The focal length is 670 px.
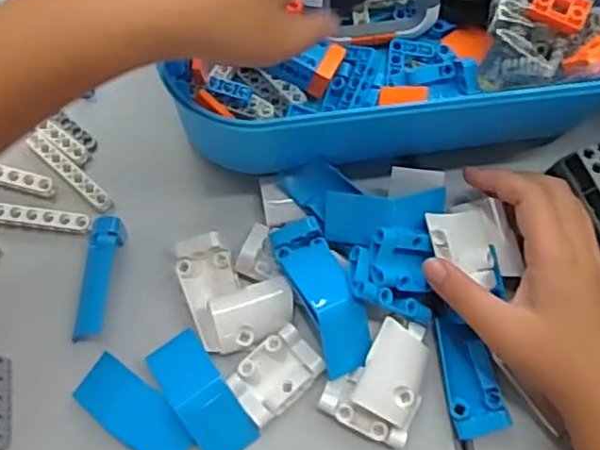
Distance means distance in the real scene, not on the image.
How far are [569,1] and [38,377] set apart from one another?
372mm

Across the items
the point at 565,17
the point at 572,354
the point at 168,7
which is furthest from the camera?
the point at 565,17

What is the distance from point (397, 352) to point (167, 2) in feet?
0.72

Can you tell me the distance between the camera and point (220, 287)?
1.288 feet

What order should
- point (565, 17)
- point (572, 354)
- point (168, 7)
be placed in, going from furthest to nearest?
1. point (565, 17)
2. point (572, 354)
3. point (168, 7)

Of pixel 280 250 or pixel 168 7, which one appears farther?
pixel 280 250

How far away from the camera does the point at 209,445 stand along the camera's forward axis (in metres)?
0.37

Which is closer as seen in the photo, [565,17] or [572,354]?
[572,354]

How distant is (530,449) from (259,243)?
0.19 metres

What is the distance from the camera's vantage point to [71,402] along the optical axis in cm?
37.8

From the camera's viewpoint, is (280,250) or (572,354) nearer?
(572,354)

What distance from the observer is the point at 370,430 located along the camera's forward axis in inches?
14.60

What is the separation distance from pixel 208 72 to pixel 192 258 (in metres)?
0.12

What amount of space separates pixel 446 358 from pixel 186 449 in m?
0.15

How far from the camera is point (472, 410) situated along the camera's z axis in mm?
377

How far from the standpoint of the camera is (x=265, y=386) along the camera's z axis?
1.262 ft

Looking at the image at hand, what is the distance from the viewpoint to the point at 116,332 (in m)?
0.39

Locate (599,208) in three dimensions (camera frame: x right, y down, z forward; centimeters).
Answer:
(17.6, -1.0, 40.2)

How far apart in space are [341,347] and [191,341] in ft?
0.27

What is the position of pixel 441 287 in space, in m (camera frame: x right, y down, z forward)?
(0.076, 0.033, 0.367)

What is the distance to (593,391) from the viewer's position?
1.107 ft

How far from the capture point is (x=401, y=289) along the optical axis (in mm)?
371

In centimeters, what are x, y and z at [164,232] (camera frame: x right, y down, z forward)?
(-8.5, 0.4, 41.6)
